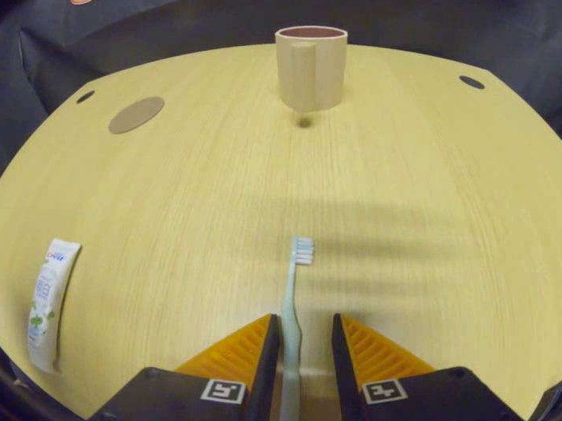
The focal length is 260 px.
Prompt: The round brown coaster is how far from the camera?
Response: about 30.7 cm

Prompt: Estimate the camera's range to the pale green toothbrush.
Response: about 13.4 cm

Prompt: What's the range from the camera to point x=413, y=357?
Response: about 8.2 cm

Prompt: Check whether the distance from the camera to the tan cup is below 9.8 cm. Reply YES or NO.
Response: NO

